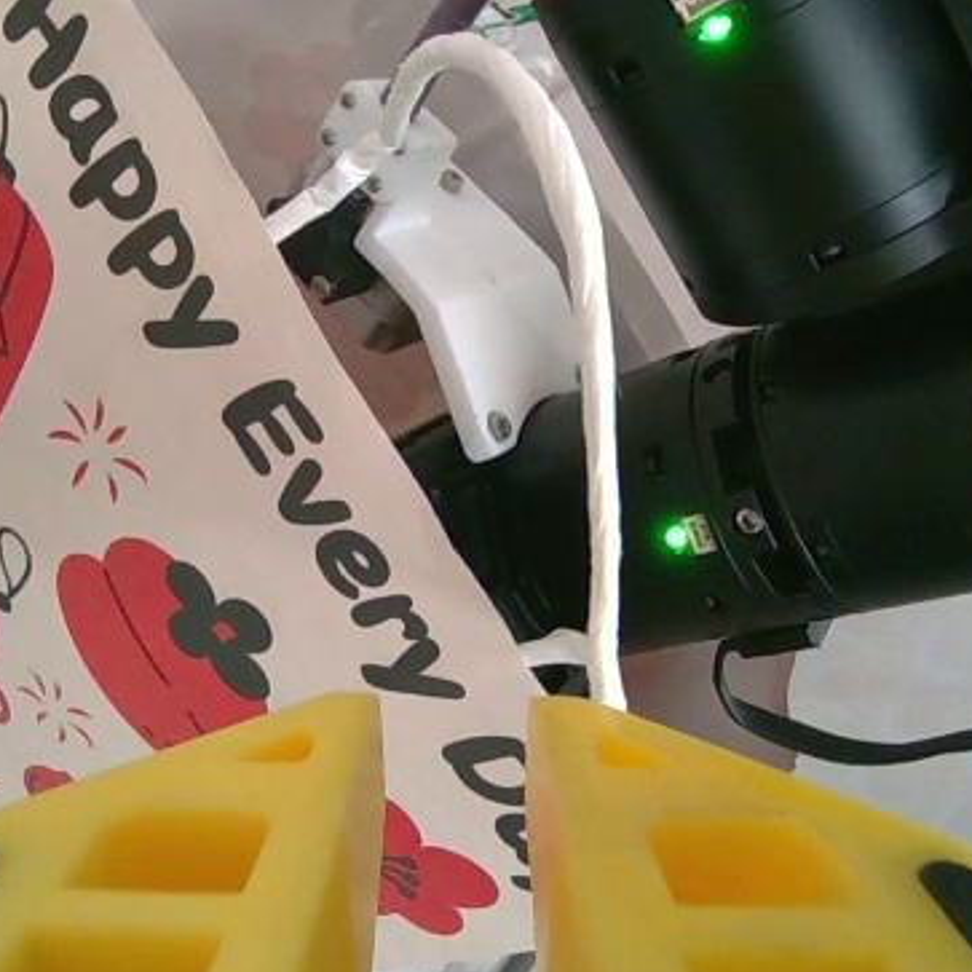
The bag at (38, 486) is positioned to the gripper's left.
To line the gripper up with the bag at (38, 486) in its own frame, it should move 8.2 centimeters left and 3.8 centimeters down.
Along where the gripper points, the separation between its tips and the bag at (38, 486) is 10.1 centimeters.
